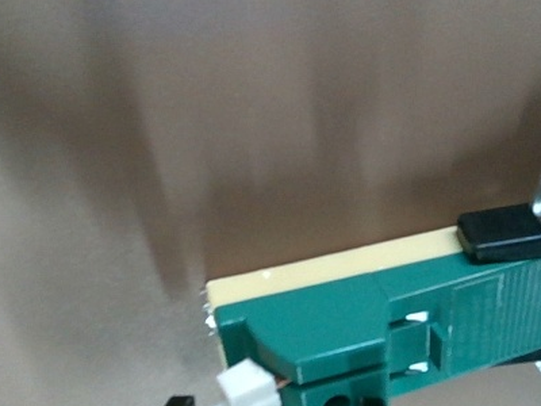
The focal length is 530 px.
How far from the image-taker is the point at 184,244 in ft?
0.56

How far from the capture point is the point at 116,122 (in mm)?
152

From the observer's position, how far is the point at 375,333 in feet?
0.49

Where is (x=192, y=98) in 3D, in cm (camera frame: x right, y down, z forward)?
(-2.2, -3.0, 15.4)

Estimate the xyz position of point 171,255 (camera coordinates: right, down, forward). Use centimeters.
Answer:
(-3.2, 1.7, 17.2)

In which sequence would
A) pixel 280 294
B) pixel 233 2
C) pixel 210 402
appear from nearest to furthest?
1. pixel 233 2
2. pixel 280 294
3. pixel 210 402

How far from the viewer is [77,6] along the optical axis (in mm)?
139

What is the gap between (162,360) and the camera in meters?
0.19

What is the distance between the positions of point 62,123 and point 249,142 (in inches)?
2.05

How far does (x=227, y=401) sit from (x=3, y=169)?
0.294 ft

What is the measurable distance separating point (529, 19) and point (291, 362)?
0.425 ft

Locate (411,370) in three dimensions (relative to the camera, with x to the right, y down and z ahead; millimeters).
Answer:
(49, 58, 176)

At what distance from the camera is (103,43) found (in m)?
0.14

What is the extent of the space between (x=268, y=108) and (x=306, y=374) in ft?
0.26

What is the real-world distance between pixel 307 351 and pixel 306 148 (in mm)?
63

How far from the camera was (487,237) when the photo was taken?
0.17 meters

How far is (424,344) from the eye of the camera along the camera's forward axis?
17.2 cm

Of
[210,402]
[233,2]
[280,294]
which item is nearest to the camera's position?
[233,2]

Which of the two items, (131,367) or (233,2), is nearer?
(233,2)

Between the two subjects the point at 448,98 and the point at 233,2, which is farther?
the point at 448,98

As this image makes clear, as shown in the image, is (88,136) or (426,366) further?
(426,366)

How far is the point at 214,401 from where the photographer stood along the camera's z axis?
7.88 inches

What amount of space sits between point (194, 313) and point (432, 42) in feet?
0.39
